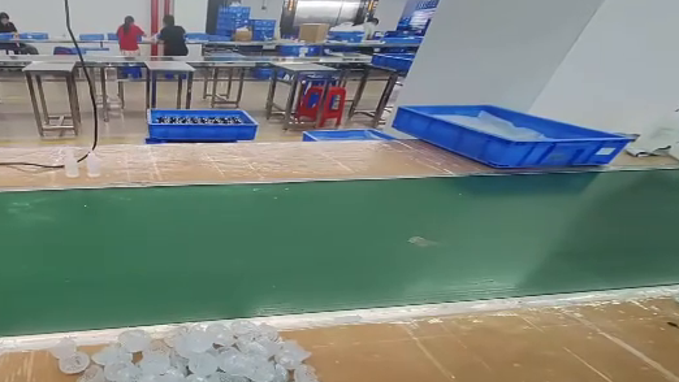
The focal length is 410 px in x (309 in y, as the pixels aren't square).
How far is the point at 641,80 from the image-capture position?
1.99m

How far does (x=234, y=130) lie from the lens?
2.33 m

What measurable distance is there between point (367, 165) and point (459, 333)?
82.5 cm

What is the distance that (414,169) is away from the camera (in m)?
1.49

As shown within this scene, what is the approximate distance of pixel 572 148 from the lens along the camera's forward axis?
1715 millimetres

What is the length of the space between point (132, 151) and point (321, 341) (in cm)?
100.2

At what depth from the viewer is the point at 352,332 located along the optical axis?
0.63 metres

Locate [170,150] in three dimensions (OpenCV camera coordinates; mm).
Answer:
(-527, -193, 1283)

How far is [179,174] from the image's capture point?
107.8 centimetres

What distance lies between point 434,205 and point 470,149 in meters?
0.35

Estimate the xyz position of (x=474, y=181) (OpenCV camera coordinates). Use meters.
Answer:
(0.389, -0.028, 1.588)

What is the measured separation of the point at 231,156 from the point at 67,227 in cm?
60.3

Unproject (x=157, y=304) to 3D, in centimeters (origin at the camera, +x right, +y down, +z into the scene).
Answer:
(-50.2, 43.5, 107.4)

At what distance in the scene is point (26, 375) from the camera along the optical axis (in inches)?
14.58

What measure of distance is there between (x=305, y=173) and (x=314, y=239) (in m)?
0.25

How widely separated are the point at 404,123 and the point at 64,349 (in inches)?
69.95

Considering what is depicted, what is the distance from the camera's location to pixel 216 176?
112.0cm

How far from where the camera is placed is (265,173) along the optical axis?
1.19 m
